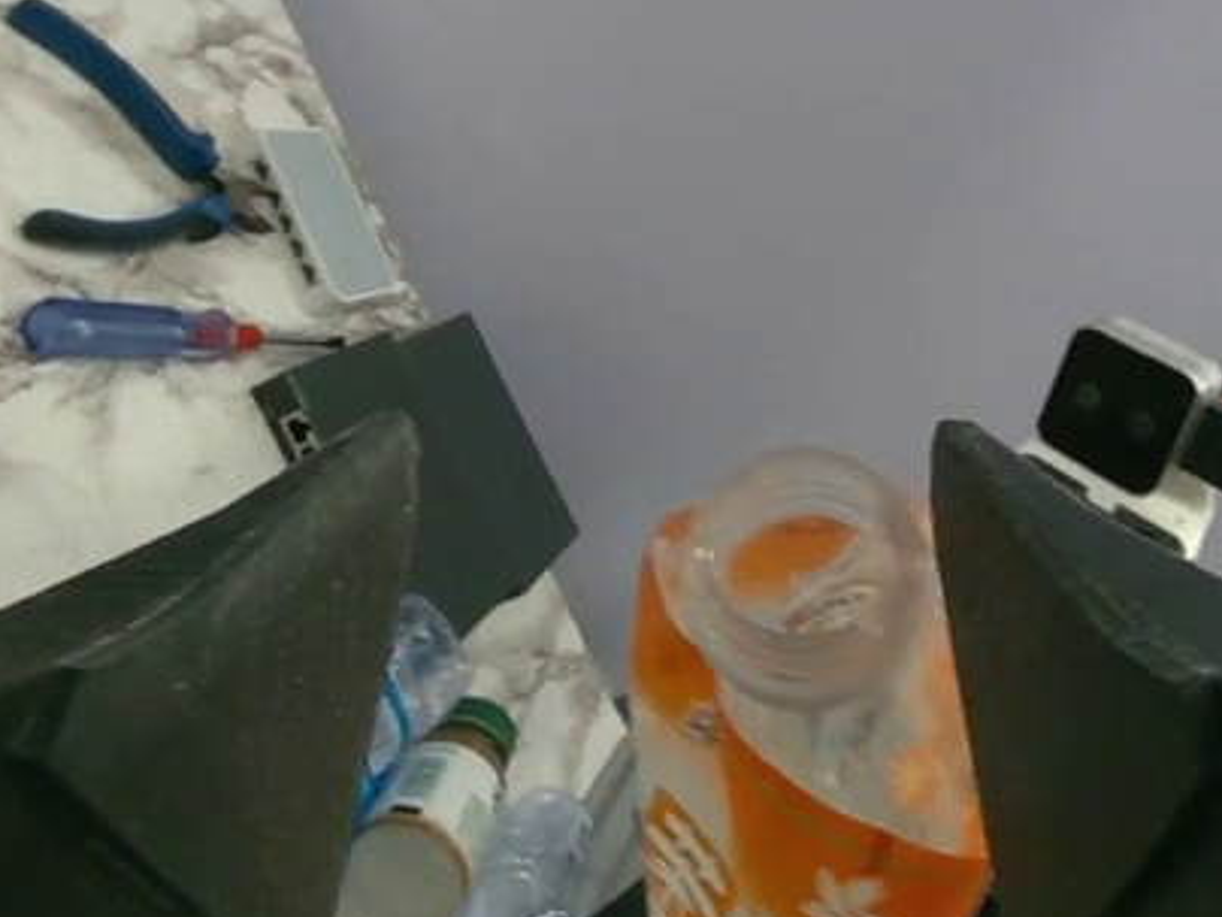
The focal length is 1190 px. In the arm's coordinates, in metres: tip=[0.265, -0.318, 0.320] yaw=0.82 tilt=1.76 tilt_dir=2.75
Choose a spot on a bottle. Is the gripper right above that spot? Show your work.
Bottle: pixel (812, 824)
Where the gripper would land: left of the picture
Offset right in the picture ≈ 0.066 m
Offset up in the picture ≈ -0.004 m
Picture right, in the arm's axes = (cos(yaw), sin(yaw)) = (cos(0.82), sin(0.82)) = (0.682, 0.731)
Picture up, in the arm's axes = (-sin(yaw), cos(yaw)) = (-0.731, 0.682)
Move = offset right × picture right + offset up × picture up = 0.066 × (0.682, 0.731) + (-0.004) × (-0.731, 0.682) = (0.048, 0.046) m
Target = tip + move = (0.265, -0.318) + (0.048, 0.046) = (0.313, -0.272) m
Length of the move = √(0.048² + 0.046²) = 0.066 m
Lined up (within 0.02 m)? 0.066 ≥ 0.02, so no
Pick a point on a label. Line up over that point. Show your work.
Label: pixel (449, 782)
Where the gripper would land: left of the picture
Offset right in the picture ≈ 0.227 m
Offset up in the picture ≈ 0.224 m
Picture right, in the arm's axes = (cos(yaw), sin(yaw)) = (cos(0.82), sin(0.82)) = (0.682, 0.731)
Picture up, in the arm's axes = (-sin(yaw), cos(yaw)) = (-0.731, 0.682)
Move = offset right × picture right + offset up × picture up = 0.227 × (0.682, 0.731) + 0.224 × (-0.731, 0.682) = (-0.009, 0.319) m
Target = tip + move = (0.265, -0.318) + (-0.009, 0.319) = (0.256, 0.001) m
Length of the move = √((-0.009)² + 0.319²) = 0.319 m
Lined up before moving (within 0.02 m)? 0.319 ≥ 0.02, so no
